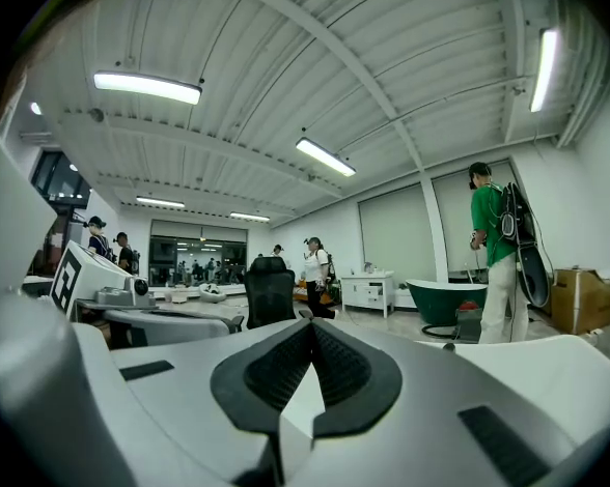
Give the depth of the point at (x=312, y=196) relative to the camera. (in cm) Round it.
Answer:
425 cm, roughly.
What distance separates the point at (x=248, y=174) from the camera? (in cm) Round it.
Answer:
It's 301 cm away.
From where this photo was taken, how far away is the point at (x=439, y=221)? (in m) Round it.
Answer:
2.34 m.
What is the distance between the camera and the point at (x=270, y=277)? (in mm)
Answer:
The depth is 1595 mm.
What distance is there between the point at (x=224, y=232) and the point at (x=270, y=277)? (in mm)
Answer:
roughly 4510 mm
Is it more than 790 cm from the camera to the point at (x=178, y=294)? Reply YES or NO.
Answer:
NO
